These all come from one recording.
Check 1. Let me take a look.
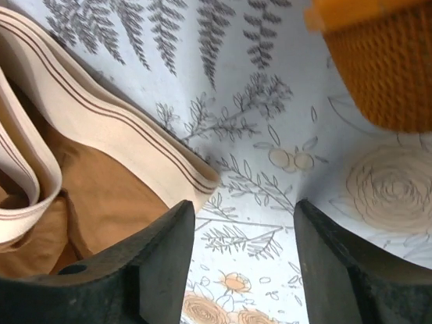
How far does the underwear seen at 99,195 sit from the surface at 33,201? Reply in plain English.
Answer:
Roughly 35 millimeters.
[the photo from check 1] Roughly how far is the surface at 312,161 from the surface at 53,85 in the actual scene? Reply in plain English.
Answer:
Around 126 millimeters.
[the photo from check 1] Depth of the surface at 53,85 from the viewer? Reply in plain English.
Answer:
About 168 millimeters from the camera.
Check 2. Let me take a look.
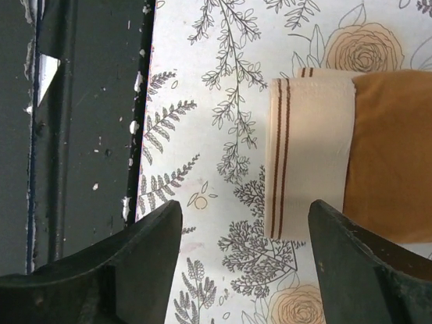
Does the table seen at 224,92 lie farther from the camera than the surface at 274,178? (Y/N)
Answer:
Y
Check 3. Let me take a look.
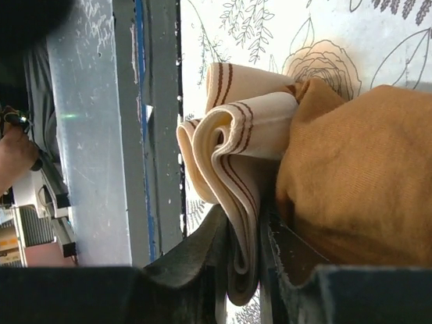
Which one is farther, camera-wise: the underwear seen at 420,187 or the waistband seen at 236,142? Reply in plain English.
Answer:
The waistband is further away.
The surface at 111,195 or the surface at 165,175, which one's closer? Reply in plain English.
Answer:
That's the surface at 165,175.
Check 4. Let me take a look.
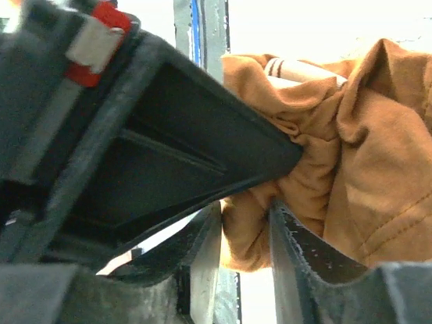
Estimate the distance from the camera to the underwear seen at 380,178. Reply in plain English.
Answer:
About 103 millimeters from the camera.
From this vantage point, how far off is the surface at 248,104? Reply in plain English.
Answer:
It's roughly 120 millimeters from the lens.
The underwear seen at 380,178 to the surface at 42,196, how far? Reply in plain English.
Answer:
Straight line: 97 millimeters.
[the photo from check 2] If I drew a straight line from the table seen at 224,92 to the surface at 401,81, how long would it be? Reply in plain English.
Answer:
89 millimeters or so.
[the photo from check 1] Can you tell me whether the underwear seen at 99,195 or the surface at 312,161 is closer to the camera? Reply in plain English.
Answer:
The surface at 312,161 is closer to the camera.
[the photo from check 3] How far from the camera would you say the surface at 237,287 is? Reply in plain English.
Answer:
The surface at 237,287 sits about 125 millimeters away.
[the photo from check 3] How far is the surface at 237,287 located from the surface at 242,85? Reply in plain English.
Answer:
It comes to 76 millimeters.
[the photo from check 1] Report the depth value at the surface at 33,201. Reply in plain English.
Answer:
Approximately 181 millimeters.
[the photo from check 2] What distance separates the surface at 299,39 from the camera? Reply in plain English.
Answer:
Somewhere near 174 millimeters.
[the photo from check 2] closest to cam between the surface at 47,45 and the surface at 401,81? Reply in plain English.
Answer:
The surface at 401,81 is in front.
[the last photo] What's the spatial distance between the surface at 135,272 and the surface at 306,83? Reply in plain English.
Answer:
Straight line: 81 millimeters.
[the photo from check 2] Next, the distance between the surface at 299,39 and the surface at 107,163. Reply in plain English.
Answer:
Roughly 128 millimeters in a straight line.
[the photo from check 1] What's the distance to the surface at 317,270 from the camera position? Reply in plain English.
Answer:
Its depth is about 99 millimeters.
